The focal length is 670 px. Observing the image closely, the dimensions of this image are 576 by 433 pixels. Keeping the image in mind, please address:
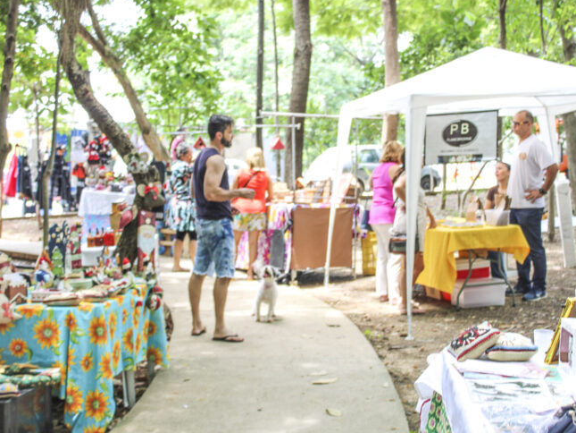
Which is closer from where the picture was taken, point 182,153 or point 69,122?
point 182,153

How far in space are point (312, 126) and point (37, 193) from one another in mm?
13233

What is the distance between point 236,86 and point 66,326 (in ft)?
86.2

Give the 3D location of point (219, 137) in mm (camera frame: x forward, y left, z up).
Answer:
(5495, 559, 643)

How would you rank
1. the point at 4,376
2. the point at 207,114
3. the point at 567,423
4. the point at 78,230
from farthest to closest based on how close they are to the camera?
1. the point at 207,114
2. the point at 78,230
3. the point at 4,376
4. the point at 567,423

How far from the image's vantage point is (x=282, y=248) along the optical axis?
909 centimetres

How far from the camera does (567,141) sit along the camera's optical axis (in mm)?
13354

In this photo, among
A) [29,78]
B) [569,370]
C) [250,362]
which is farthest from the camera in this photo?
[29,78]

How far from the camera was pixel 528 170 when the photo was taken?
7136 millimetres

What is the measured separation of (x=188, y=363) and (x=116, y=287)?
1.33 metres

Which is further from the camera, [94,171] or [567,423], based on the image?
[94,171]

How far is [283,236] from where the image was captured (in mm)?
9043

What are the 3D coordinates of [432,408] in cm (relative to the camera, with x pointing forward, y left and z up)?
(303, -65, -87)

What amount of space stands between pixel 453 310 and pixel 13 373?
4.84 m

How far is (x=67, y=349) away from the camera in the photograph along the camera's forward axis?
143 inches

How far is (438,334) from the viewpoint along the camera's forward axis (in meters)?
6.23

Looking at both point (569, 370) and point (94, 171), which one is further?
point (94, 171)

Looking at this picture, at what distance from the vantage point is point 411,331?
6.24 meters

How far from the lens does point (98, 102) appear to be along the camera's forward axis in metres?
5.64

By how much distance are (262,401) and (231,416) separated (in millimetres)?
330

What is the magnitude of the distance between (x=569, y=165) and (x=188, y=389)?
1145 cm

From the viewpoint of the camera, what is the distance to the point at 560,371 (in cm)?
271

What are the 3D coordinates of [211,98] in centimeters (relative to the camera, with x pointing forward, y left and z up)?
(1196, 136, 208)
